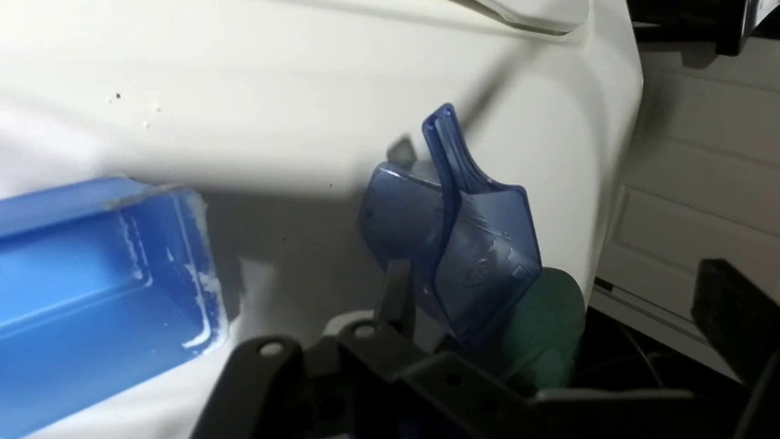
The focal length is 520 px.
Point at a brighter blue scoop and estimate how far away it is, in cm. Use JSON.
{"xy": [105, 295], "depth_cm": 18.7}
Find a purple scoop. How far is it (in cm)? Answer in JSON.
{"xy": [488, 253], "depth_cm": 24.1}
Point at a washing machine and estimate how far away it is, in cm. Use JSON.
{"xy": [249, 95], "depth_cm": 21.3}
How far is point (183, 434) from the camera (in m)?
0.236
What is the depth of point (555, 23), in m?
0.356
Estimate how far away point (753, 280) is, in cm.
147.4
